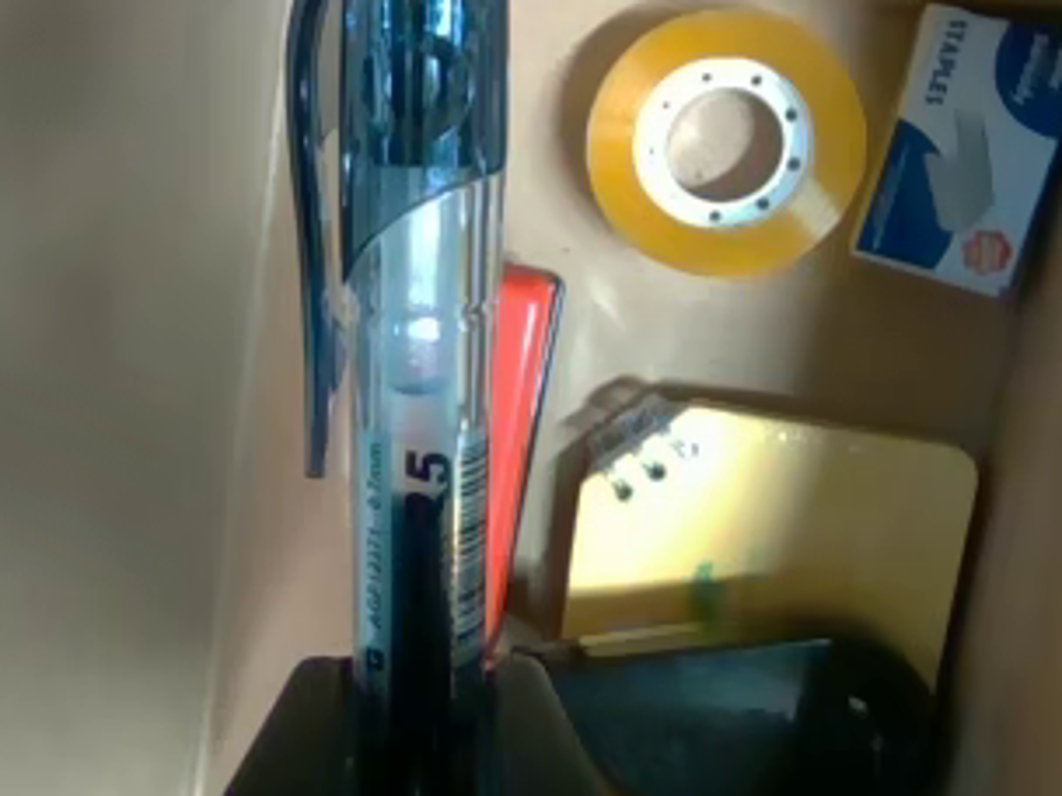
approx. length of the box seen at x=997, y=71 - 52 mm
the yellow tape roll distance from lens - 232 mm
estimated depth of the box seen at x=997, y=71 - 221 mm
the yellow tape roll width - 55 mm
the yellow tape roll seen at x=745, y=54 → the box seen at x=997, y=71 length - 48 mm
